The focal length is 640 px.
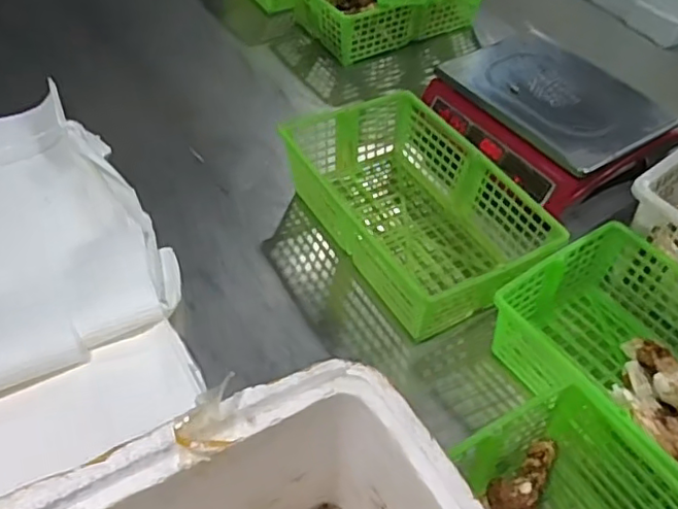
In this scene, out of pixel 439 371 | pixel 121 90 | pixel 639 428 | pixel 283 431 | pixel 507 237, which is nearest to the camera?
pixel 283 431

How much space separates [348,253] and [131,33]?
0.641 metres

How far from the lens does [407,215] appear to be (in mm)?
894

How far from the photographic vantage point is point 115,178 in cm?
86.8

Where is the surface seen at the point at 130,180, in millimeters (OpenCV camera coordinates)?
(-292, -103, 896)

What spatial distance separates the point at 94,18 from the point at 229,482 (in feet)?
3.334

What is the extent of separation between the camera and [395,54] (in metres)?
1.163

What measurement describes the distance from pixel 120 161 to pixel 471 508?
728mm

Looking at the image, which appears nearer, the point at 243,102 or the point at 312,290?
the point at 312,290

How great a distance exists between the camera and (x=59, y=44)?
112.9 cm

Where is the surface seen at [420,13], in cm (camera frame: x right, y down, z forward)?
(14.3, -42.0, 111.8)

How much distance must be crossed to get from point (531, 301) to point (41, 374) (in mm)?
543

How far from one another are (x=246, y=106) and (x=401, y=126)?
25.5cm

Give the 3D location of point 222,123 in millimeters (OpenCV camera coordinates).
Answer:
(-182, -204, 996)

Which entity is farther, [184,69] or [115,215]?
[184,69]

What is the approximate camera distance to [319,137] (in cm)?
88.6

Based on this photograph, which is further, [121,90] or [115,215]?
[121,90]

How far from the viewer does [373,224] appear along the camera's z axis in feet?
2.872

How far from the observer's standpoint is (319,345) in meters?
0.733

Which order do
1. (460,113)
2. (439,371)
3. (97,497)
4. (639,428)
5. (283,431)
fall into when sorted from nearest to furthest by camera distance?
(97,497) → (283,431) → (639,428) → (439,371) → (460,113)

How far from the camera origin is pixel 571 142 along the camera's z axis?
855mm

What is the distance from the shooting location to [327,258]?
832 millimetres

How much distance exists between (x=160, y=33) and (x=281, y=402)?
3.033 ft
